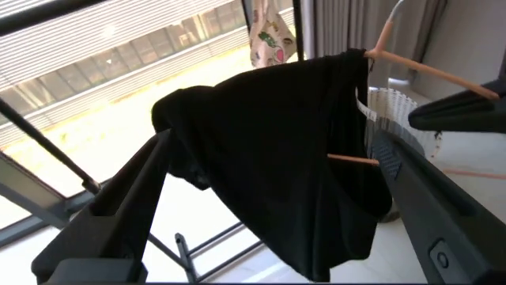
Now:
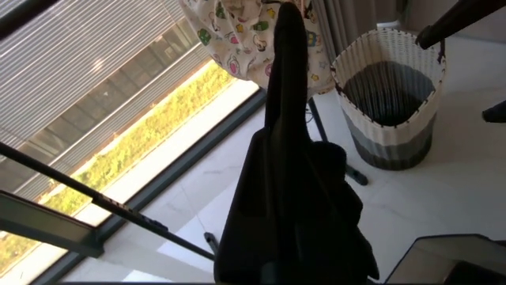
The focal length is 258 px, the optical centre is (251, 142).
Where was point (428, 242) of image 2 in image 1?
out of view
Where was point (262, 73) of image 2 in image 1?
hidden
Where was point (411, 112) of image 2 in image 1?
hidden
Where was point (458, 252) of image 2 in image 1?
out of view
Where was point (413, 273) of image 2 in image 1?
out of view
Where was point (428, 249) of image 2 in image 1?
out of view
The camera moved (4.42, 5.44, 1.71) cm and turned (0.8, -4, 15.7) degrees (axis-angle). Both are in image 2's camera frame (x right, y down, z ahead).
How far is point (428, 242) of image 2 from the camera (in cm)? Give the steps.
Same point in image 1: out of view, so can't triangulate
Depth ≈ 68.8 cm
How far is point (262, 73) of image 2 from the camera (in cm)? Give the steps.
Same point in image 1: hidden, so can't triangulate
Depth ≈ 62.5 cm
